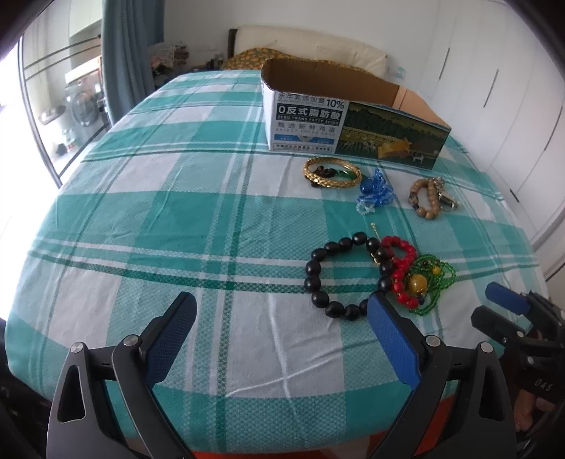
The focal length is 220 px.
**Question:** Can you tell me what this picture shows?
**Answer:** Several bracelets and small trinkets are spread out on a teal and white checked cloth, with an open box behind them and black gripper fingers in the foreground.

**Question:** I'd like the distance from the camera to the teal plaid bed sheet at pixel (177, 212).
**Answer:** About 0.183 m

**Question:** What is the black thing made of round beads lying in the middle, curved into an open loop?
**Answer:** It is a black beaded bracelet.

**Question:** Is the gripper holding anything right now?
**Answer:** No, its black jaws are open and nothing is held between them.

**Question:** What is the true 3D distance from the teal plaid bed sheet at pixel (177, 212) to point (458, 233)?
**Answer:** About 0.322 m

